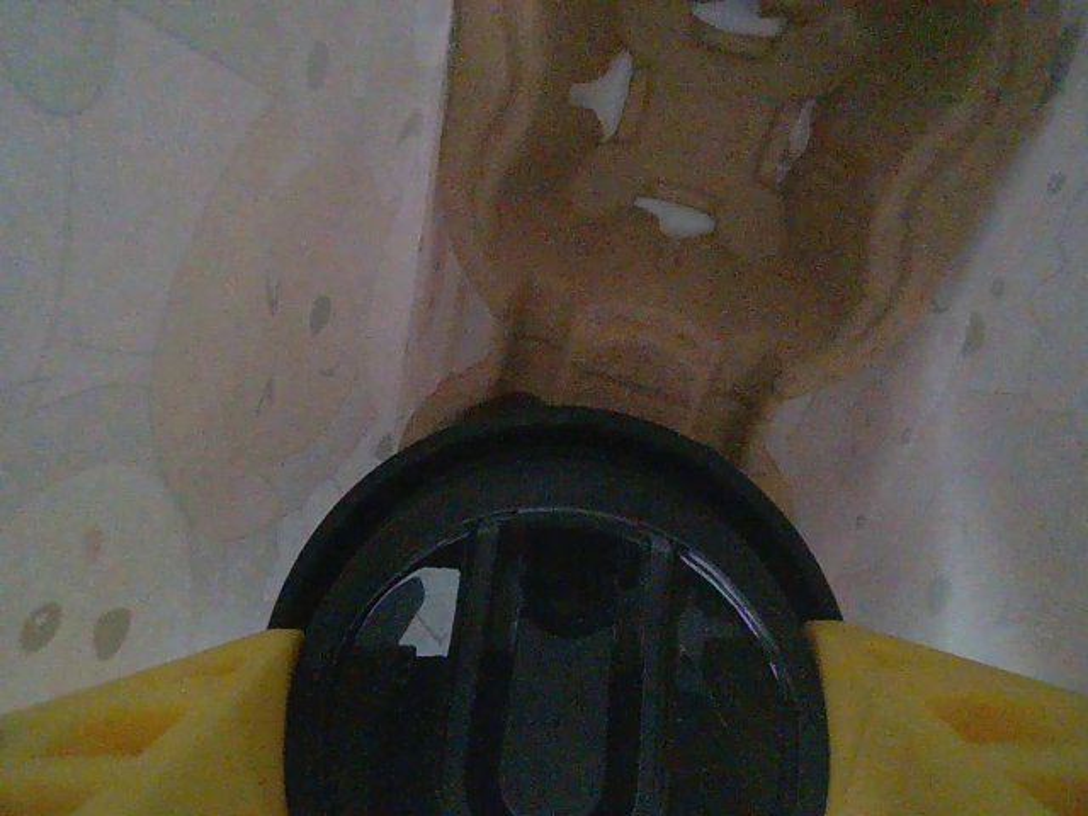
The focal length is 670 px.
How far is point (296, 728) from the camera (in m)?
0.08
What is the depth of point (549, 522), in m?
0.08
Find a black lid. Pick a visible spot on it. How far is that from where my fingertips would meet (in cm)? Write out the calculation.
Where the fingertips would meet: at (553, 660), depth ≈ 9.3 cm
Black lid: at (549, 633), depth ≈ 8.0 cm
Forward = object depth − fingertip depth = 8.0 − 9.3 = -1.3 cm
Right of the fingertips ≈ -0.1 cm
Down from the fingertips ≈ -0.8 cm
Total distance = √(forward² + right² + down²) = √((-1.3)² + (-0.1)² + (-0.8)²) = 1.5 cm
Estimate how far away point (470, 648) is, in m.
0.08
